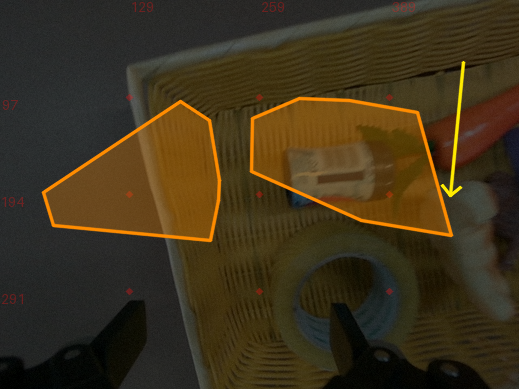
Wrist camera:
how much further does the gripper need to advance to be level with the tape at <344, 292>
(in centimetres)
11.2 cm along the approach axis.
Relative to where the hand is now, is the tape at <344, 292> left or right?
right
